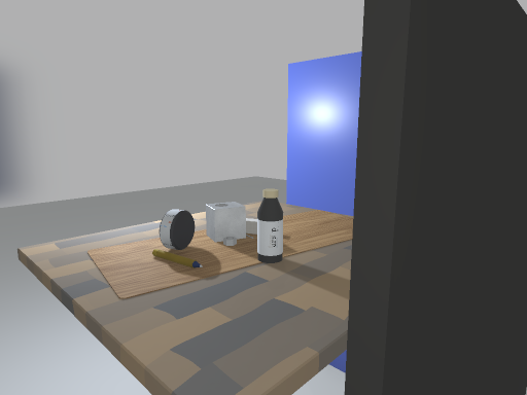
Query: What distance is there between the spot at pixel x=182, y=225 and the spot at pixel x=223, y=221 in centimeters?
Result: 10.3
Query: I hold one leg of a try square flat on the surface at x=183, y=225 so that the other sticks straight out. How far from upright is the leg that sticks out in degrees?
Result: 90
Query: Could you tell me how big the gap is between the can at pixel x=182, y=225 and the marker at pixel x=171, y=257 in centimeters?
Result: 1.7
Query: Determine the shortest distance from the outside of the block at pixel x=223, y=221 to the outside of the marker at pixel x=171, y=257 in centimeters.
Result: 12.9
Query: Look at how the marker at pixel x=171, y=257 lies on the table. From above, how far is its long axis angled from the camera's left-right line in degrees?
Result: 35
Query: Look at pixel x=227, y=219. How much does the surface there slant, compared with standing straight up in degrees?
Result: 0
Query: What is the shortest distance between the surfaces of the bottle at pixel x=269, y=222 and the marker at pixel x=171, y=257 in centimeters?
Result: 11.3
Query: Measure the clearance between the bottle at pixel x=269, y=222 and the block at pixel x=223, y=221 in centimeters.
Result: 12.4
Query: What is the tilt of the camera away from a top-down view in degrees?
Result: 79
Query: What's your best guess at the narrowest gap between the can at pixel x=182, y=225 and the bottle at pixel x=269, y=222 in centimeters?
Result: 16.3
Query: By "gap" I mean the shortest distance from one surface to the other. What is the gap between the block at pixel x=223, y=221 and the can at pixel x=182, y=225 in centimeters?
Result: 4.4
